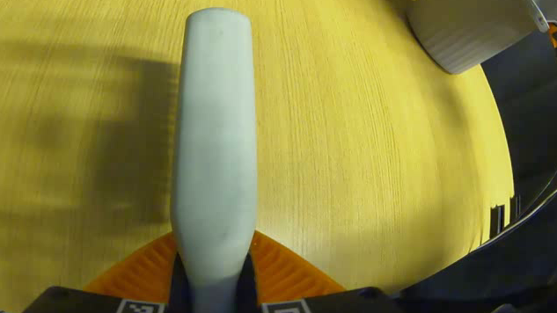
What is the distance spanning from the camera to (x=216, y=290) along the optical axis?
0.105m

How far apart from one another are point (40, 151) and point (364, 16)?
51.2 centimetres

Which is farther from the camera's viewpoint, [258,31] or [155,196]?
[258,31]

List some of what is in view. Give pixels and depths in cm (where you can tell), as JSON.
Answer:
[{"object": "bin", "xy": [465, 10]}, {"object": "pale broom handle", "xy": [215, 135], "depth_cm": 11.3}, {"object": "wooden desktop", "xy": [41, 72], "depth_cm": 17.5}]

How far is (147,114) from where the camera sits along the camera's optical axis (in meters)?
0.219

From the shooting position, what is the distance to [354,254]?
283 mm

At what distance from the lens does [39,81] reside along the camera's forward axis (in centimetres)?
17.3

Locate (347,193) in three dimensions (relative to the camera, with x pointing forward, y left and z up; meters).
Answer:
(0.296, -0.075, -0.047)

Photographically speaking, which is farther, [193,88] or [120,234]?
[120,234]

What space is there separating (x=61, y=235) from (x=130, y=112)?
0.437ft

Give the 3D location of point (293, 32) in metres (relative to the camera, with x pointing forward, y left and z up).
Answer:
(0.327, -0.026, 0.175)

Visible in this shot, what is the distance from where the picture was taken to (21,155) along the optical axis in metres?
0.157

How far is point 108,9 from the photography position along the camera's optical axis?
0.219 meters

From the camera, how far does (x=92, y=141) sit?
7.55 inches

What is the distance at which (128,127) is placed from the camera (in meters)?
0.208

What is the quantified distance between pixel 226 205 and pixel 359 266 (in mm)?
238

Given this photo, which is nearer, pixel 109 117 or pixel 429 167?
pixel 109 117

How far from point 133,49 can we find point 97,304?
0.826 ft
